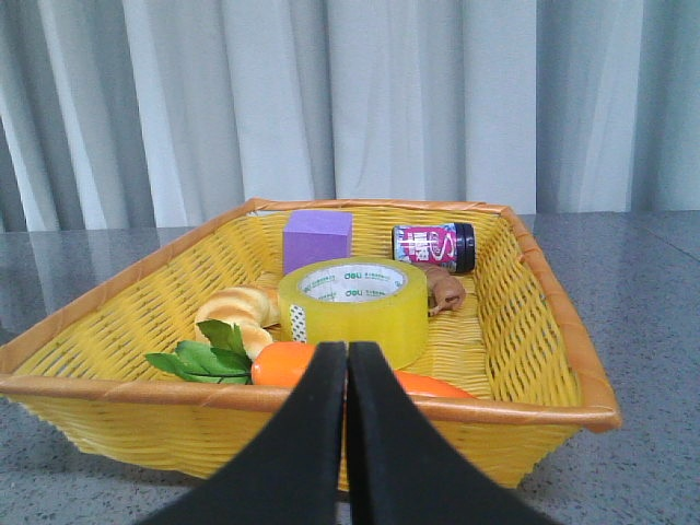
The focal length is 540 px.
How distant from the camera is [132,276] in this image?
37.1 centimetres

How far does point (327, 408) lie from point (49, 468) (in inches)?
11.32

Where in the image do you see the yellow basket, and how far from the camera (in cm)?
(98,302), 33.3 cm

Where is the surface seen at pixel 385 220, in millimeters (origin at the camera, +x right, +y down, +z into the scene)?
(42, -32, 576)

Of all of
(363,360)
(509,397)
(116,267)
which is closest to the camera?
(363,360)

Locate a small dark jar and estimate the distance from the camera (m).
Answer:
[434,246], 0.511 m

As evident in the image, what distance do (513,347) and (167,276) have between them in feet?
0.824

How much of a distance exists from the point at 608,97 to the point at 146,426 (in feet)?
2.179

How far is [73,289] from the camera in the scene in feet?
1.857

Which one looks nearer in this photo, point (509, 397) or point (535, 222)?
point (509, 397)

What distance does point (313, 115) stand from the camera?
0.736 metres

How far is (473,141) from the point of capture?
2.364ft

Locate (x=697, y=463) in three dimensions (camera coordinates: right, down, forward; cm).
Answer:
(18.1, 11.0, 27.9)

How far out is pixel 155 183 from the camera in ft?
2.508

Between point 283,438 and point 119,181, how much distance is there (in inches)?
31.45

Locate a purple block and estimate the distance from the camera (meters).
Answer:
(318, 238), 0.482 meters

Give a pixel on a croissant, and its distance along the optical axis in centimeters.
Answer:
(236, 311), 38.0 centimeters

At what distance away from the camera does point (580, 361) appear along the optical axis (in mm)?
246

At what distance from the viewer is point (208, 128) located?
76.0 cm

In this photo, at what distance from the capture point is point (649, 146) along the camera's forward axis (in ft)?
2.411
